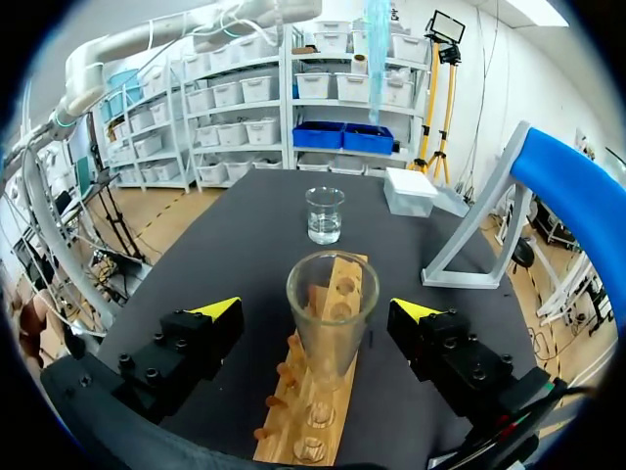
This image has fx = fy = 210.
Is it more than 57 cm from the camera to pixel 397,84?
Yes.
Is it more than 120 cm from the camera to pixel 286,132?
Yes.
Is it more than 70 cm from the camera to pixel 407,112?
Yes.
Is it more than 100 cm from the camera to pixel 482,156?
Yes.
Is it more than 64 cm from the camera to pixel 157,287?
No.
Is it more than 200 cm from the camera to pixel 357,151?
No.
